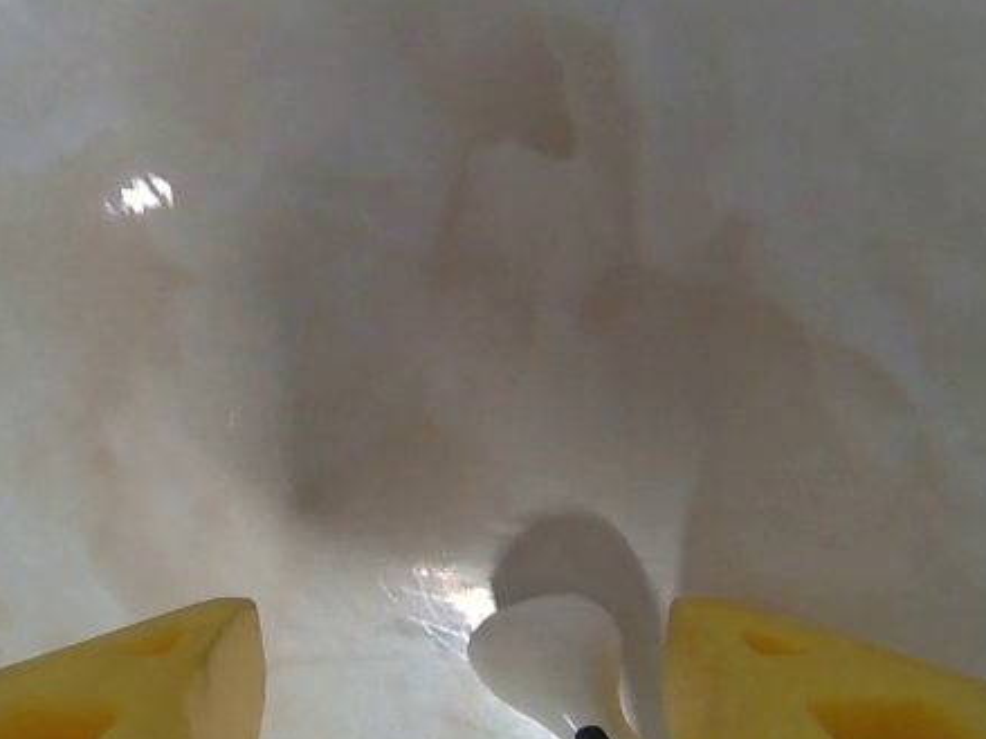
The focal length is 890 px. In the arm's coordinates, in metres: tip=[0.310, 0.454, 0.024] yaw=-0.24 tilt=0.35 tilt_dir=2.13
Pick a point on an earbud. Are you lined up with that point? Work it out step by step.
Earbud: pixel (544, 652)
Where the gripper would land: (487, 590)
Gap right in the picture ≈ 0.008 m
Gap up in the picture ≈ -0.004 m
Picture right, in the arm's axes = (cos(yaw), sin(yaw)) = (cos(-0.24), sin(-0.24)) = (0.971, -0.238)
Picture up, in the arm's axes = (-sin(yaw), cos(yaw)) = (0.238, 0.971)
Move = gap right · picture right + gap up · picture up = 0.008 · (0.971, -0.238) + (-0.004) · (0.238, 0.971) = (0.007, -0.006) m
New position = tip + move = (0.310, 0.454) + (0.007, -0.006) = (0.317, 0.448) m
Length of the move = √(0.007² + (-0.006)²) = 0.009 m
Lined up (within 0.02 m)? 0.009 < 0.02, so yes
